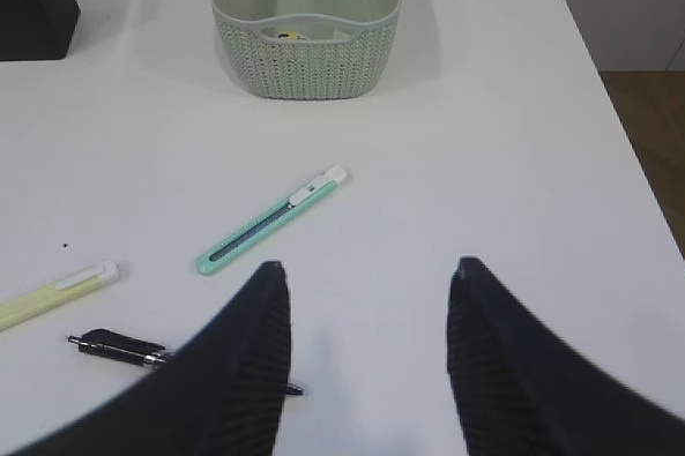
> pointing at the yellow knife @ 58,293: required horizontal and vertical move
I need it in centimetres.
19.1 cm to the left and 15.4 cm down.
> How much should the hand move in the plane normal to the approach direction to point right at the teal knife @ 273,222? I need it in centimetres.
6.2 cm to the left and 13.6 cm down.
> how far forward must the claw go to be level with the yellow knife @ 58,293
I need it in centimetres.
~19.8 cm.
